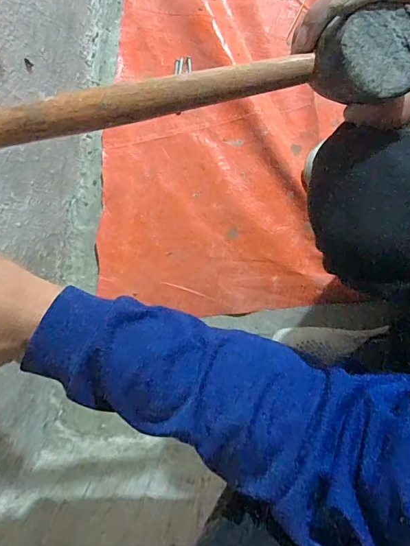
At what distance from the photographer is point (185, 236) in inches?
25.93

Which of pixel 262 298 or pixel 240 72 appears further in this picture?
pixel 262 298

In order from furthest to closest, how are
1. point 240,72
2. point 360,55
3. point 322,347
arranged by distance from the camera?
1. point 322,347
2. point 240,72
3. point 360,55

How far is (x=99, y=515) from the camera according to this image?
0.537 metres

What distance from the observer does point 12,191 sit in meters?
0.483

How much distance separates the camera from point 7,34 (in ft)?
1.374

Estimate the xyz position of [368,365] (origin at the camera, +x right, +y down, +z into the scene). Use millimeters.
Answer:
(223, 113, 582)

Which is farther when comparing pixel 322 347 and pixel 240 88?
pixel 322 347

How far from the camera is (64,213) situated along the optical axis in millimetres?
622

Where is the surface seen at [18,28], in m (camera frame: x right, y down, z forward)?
(-0.215, -0.282, 0.435)

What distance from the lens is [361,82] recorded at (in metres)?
0.199

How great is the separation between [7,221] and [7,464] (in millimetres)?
280

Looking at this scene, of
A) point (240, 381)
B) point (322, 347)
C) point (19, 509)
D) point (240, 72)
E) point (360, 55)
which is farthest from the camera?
point (322, 347)

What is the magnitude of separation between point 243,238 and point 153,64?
0.332m

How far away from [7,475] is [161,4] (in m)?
0.690

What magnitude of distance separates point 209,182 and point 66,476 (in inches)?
16.28

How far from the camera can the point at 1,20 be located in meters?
0.405

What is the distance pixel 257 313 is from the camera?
2.214 feet

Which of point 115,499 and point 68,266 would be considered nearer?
point 115,499

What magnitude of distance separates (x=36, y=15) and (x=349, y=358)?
1.992ft

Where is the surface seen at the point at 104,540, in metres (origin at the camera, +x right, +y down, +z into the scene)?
(-0.091, 0.242, 0.505)

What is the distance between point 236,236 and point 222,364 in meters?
0.375

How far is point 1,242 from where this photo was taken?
19.08 inches
